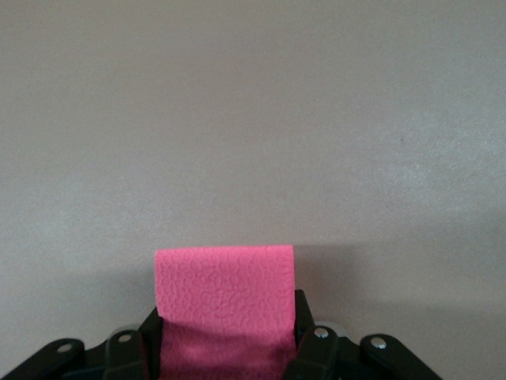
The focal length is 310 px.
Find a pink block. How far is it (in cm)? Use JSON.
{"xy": [225, 301], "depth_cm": 11.9}
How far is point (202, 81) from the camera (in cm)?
20.7
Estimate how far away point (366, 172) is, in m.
0.176
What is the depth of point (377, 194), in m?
0.174
